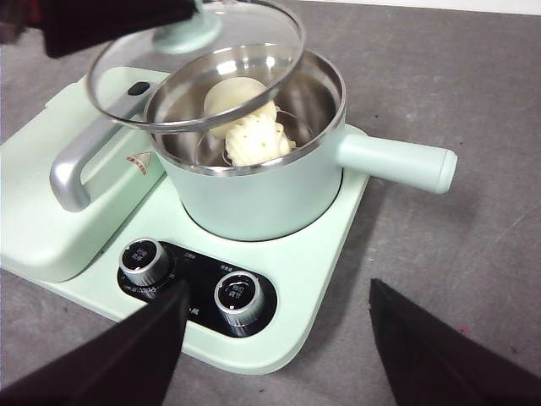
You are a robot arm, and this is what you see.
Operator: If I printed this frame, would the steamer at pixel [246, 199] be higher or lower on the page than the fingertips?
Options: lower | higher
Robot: higher
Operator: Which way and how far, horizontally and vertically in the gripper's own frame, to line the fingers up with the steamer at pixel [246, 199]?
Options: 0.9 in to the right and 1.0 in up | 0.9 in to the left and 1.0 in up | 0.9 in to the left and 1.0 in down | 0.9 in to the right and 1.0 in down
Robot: 0.9 in to the left and 1.0 in down
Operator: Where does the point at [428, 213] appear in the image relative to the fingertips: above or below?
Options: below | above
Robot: above
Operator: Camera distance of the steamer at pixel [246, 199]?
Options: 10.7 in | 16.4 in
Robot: 10.7 in
